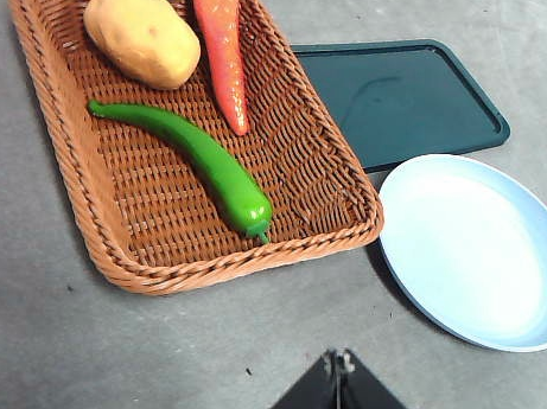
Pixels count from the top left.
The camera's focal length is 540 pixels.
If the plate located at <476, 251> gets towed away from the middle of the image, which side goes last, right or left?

Left

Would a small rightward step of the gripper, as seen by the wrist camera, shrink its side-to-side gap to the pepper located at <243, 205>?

No

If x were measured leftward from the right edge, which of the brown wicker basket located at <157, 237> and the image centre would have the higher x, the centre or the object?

The object

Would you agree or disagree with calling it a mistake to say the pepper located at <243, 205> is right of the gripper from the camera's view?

Agree

